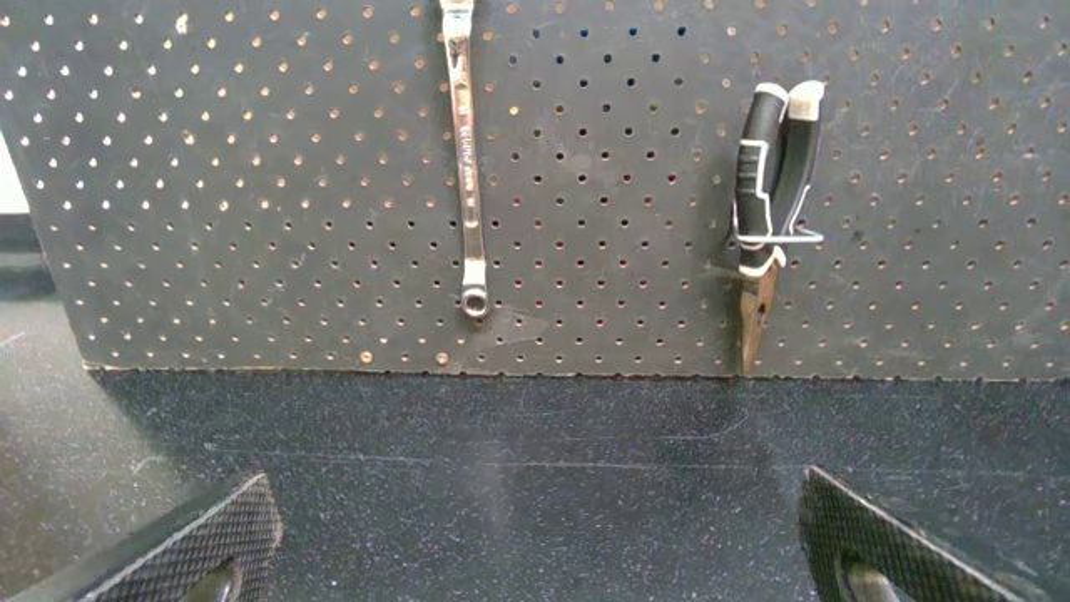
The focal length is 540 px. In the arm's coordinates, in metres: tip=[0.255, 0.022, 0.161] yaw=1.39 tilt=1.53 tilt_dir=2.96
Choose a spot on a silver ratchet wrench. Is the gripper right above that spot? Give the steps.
Silver ratchet wrench: at (465, 159)
Spot straight below the gripper: below the picture
Error right in the picture ~ -0.048 m
Error up in the picture ~ 0.234 m
Picture right, in the arm's axes = (cos(yaw), sin(yaw)) = (cos(1.39), sin(1.39)) = (0.180, 0.984)
Picture up, in the arm's axes = (-sin(yaw), cos(yaw)) = (-0.984, 0.180)
Move = error right * picture right + error up * picture up = -0.048 * (0.180, 0.984) + 0.234 * (-0.984, 0.180) = (-0.239, -0.005) m
Goal = tip + move = (0.255, 0.022) + (-0.239, -0.005) = (0.016, 0.017) m
Distance to move = sqrt((-0.239)**2 + (-0.005)**2) = 0.239 m
Lined up (within 0.02 m)? 0.239 >= 0.02, so no
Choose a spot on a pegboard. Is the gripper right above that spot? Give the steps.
Pegboard: at (228, 127)
Spot straight below the gripper: below the picture
Error right in the picture ~ -0.191 m
Error up in the picture ~ 0.249 m
Picture right, in the arm's axes = (cos(yaw), sin(yaw)) = (cos(1.39), sin(1.39)) = (0.180, 0.984)
Picture up, in the arm's axes = (-sin(yaw), cos(yaw)) = (-0.984, 0.180)
Move = error right * picture right + error up * picture up = -0.191 * (0.180, 0.984) + 0.249 * (-0.984, 0.180) = (-0.279, -0.143) m
Goal = tip + move = (0.255, 0.022) + (-0.279, -0.143) = (-0.024, -0.121) m
Distance to move = sqrt((-0.279)**2 + (-0.143)**2) = 0.314 m
Lined up (within 0.02 m)? 0.314 >= 0.02, so no
